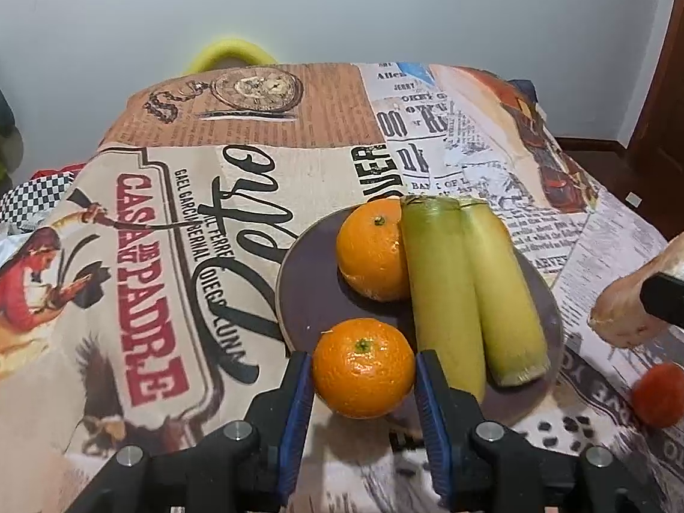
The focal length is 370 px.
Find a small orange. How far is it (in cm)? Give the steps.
Position in the image: (363, 363)
Edge pixels: (363, 318), (363, 418)
Size in the image = 418 - 318 = 100 px
Physical size ≈ 3.3 cm
Depth = focal length · physical size / size in the image = 370 · 3.3 / 100 = 12.2 cm
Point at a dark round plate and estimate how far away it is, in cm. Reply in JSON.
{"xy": [313, 295], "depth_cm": 22.9}
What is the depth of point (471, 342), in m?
0.176
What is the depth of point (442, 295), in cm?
17.7
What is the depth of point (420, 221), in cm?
18.1
